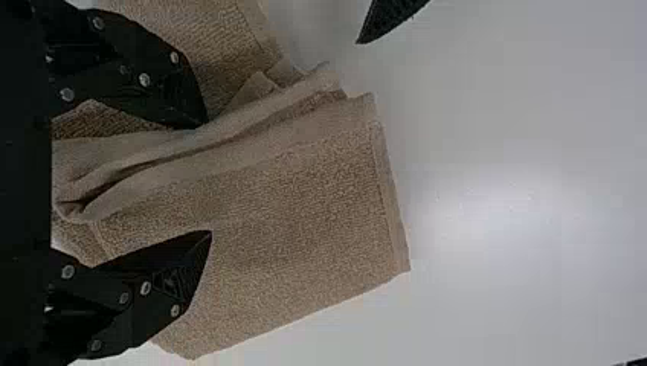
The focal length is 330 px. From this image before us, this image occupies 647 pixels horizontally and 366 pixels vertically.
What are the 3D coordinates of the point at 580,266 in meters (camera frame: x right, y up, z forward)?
(0.229, -0.077, 0.299)

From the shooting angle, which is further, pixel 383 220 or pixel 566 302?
pixel 566 302

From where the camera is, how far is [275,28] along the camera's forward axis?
0.188 m

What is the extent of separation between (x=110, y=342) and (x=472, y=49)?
23.9 cm

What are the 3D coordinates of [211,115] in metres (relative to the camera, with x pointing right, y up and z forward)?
(-0.068, 0.039, 0.192)

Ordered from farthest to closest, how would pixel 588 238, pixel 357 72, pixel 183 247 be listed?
1. pixel 588 238
2. pixel 357 72
3. pixel 183 247

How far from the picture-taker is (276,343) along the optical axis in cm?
29.3

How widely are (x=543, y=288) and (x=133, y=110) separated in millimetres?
355

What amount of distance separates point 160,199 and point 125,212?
0.078 ft

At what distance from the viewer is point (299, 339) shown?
29.4 centimetres

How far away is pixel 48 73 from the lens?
109 millimetres

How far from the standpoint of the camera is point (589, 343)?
1.143 feet

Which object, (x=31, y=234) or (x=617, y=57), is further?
(x=617, y=57)

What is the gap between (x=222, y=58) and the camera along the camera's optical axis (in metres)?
0.186

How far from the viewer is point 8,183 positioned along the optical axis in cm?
10.3

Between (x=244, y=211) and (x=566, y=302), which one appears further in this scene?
(x=566, y=302)

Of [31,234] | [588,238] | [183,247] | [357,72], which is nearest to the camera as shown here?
[31,234]

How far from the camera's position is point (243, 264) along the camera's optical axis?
218 millimetres

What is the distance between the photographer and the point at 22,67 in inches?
4.14

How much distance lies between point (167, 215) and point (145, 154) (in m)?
0.042

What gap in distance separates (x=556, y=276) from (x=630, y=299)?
9.9cm

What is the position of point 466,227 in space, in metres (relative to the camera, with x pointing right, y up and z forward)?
(0.110, -0.037, 0.265)

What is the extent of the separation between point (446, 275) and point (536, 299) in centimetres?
10.4
